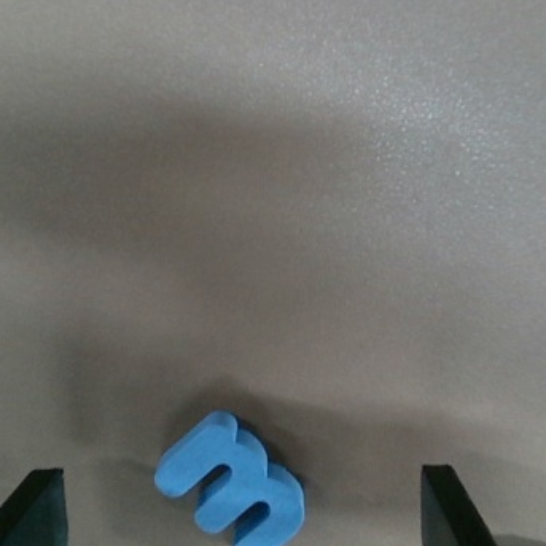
range to the small blue foam letter @ (253, 483) from gripper tips - 0.014 meters
